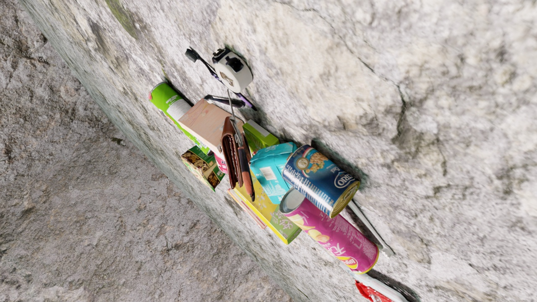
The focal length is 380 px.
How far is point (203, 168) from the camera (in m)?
1.093
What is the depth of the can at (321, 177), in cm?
64.1
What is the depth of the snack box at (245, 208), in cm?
112.9
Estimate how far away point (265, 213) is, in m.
0.976
